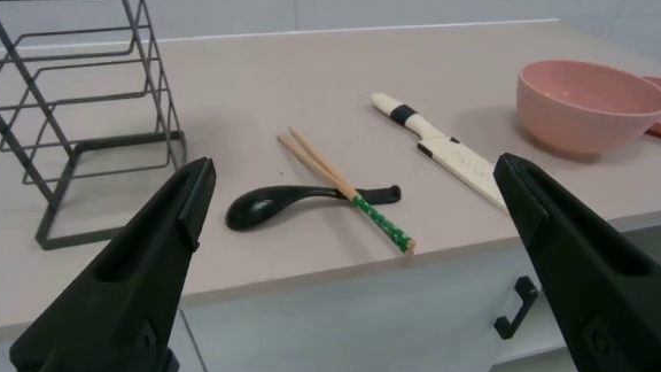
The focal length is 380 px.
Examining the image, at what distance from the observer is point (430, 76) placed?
0.612 meters

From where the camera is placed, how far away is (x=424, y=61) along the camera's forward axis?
26.06 inches

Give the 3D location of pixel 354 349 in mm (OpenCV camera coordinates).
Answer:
(26, 185, 422)

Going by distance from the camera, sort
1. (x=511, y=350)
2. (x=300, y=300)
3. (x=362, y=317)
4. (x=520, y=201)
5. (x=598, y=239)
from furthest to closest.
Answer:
(x=511, y=350) > (x=362, y=317) > (x=300, y=300) > (x=520, y=201) > (x=598, y=239)

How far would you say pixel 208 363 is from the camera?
371 mm

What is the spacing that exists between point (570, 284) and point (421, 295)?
0.305 meters

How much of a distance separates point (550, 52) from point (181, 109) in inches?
26.56

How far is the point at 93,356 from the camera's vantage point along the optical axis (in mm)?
64

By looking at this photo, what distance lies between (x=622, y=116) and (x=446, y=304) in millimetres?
255

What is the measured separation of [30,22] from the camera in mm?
666

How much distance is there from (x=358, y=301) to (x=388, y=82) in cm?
36.0

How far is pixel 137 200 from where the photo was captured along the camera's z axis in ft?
1.192

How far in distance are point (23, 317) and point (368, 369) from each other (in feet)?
1.177

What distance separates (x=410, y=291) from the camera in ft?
1.216

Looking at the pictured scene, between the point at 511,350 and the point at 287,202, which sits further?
the point at 511,350

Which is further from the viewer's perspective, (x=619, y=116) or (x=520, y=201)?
(x=619, y=116)

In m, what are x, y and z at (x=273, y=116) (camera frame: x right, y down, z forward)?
(-0.075, -0.091, 0.497)

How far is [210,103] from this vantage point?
525 mm

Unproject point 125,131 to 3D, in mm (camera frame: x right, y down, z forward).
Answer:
(-251, -66, 460)

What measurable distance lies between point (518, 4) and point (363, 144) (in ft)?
2.228

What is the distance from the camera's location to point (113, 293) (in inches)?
2.99

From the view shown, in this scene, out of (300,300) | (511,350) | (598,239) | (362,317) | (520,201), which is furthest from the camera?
(511,350)

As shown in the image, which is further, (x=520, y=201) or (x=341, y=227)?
(x=341, y=227)
